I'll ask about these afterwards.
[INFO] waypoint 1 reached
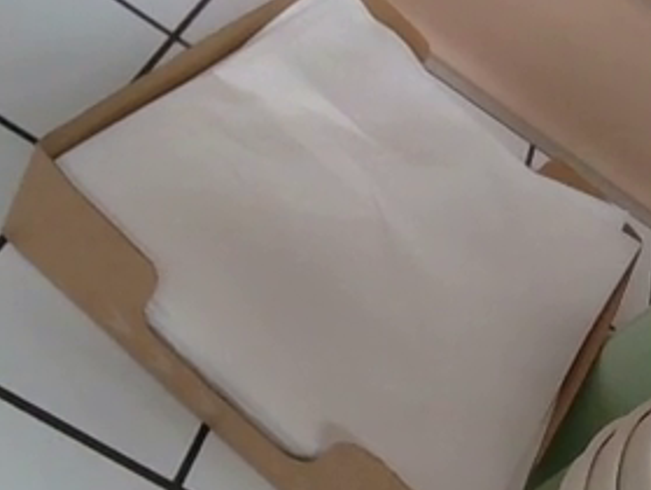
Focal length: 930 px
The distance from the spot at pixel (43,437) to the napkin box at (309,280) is 0.11m.
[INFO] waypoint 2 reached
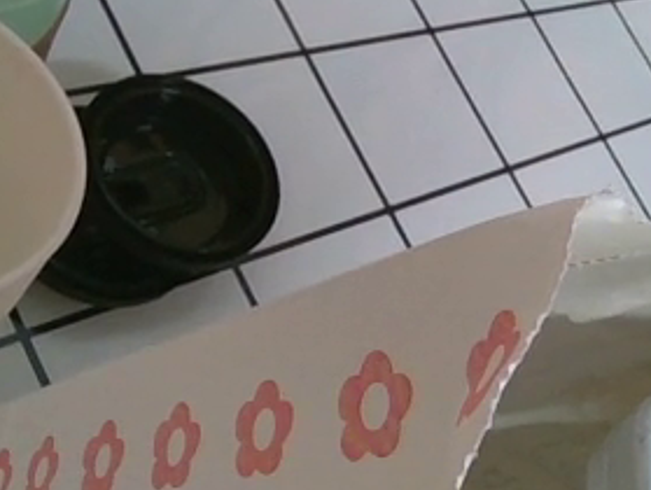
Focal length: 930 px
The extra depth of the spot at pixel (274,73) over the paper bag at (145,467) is 0.32m.
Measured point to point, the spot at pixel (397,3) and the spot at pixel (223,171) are 0.21m apart.
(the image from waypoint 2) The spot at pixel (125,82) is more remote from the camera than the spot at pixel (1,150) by 0.13m.
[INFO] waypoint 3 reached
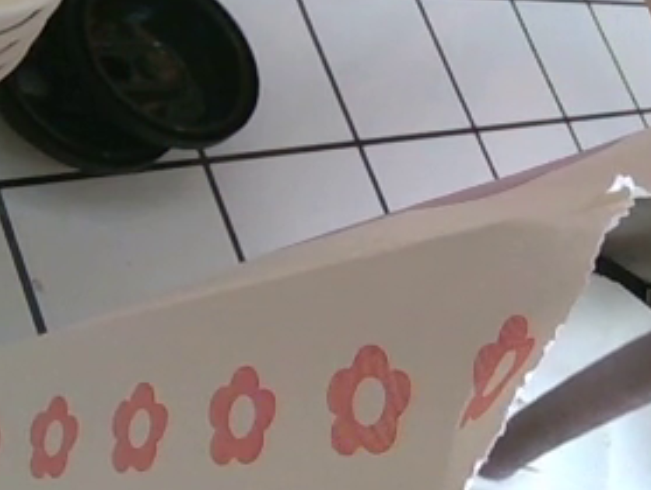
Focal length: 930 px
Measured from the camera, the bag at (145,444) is 0.14m away.
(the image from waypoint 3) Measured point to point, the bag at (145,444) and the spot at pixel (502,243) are 0.07m apart.
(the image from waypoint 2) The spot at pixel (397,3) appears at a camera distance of 0.56m.
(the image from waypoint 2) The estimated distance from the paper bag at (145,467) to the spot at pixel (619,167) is 0.50m.
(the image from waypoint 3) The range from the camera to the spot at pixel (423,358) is 0.11m.
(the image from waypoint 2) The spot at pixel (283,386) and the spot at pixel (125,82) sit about 0.28m from each other.
